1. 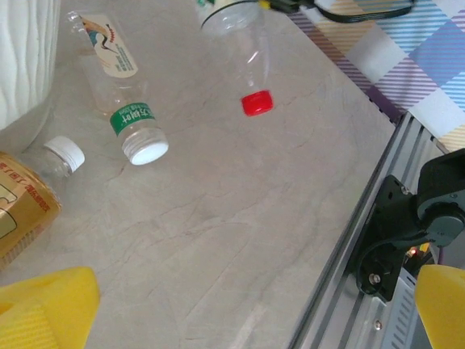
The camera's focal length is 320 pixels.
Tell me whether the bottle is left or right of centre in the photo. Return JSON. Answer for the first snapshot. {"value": "left"}
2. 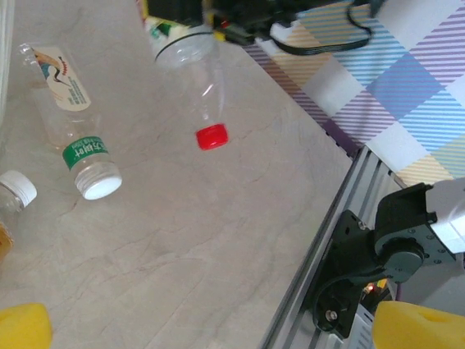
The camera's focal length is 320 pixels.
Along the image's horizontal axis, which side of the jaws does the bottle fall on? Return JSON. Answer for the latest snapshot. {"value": "left"}
